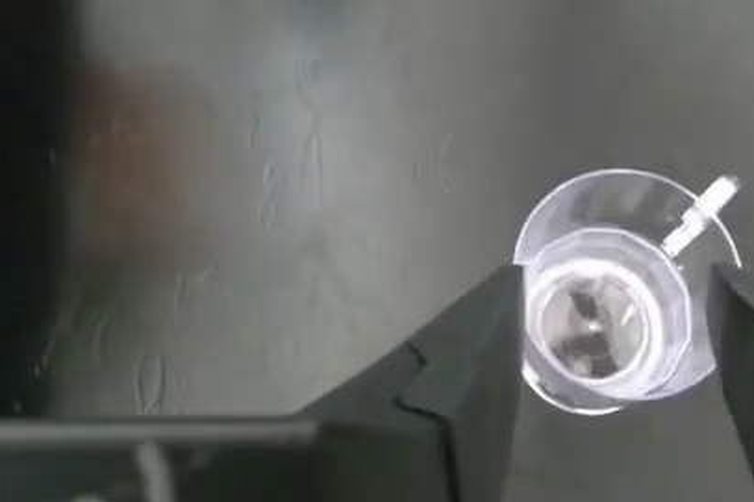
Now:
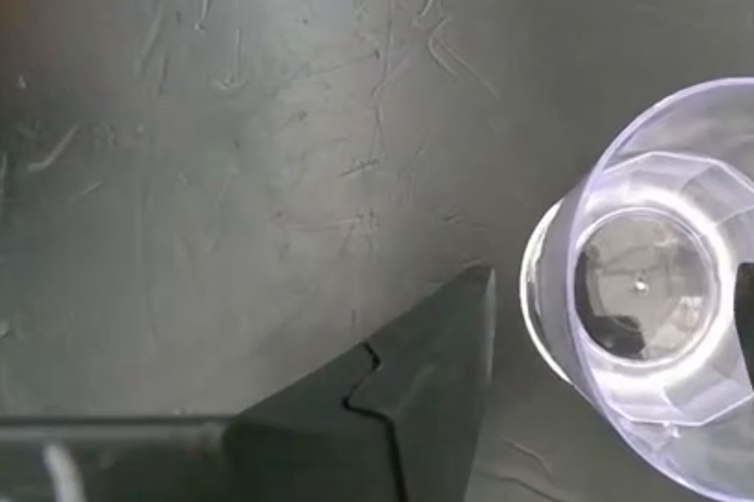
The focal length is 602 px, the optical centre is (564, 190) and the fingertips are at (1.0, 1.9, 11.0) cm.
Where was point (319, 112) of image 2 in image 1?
[373, 230]
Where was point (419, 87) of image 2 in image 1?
[437, 209]
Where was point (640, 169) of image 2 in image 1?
[579, 244]
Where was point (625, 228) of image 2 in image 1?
[583, 290]
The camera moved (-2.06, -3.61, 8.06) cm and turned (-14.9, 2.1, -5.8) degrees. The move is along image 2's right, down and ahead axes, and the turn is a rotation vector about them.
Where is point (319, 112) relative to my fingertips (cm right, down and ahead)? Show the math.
In image 1: (373, 230)
Lens distortion: small
With the camera's turn undone = (373, 230) rotated by (14.9, -2.1, 5.8) degrees = (349, 50)
Disparity in y = 50 - 112 = -62 px
Pixels from centre = 50 - 190 = -140 px
Depth = (focal length * move down - pixels from centre * move ahead) / disparity = (602 * (-3.61) - (-140) * 8.06) / (-62) = (-2173.22 - (-1128.4)) / (-62) = -1044.82 / (-62) = 16.9 cm
Right of the camera = (x - centre x) * depth / focal length = (319 - 564) * 16.9 / 602 = -6.9 cm
Down from the camera = (y - centre y) * depth / focal length = (112 - 190) * 16.9 / 602 = -2.2 cm
Offset = (right, down, depth) - fingertips = (-6.9, -2.2, 16.9) - (1.0, 1.9, 11.0) = (-7.9, -4.1, 5.9) cm
Would closing now pinch that exact spot? no
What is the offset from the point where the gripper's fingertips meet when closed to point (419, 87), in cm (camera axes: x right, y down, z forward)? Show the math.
In image 1: (437, 209)
Lens distortion: small
With the camera's turn undone = (437, 209) rotated by (14.9, -2.1, 5.8) degrees = (416, 35)
Disparity in y = 35 - 87 = -52 px
Pixels from centre = 35 - 190 = -155 px
Depth = (focal length * move down - pixels from centre * move ahead) / disparity = (602 * (-3.61) - (-155) * 8.06) / (-52) = (-2173.22 - (-1249.3)) / (-52) = -923.92 / (-52) = 17.8 cm
Right of the camera = (x - centre x) * depth / focal length = (419 - 564) * 17.8 / 602 = -4.3 cm
Down from the camera = (y - centre y) * depth / focal length = (87 - 190) * 17.8 / 602 = -3.0 cm
Offset = (right, down, depth) - fingertips = (-4.3, -3.0, 17.8) - (1.0, 1.9, 11.0) = (-5.3, -4.9, 6.8) cm
Would closing now pinch that exact spot? no
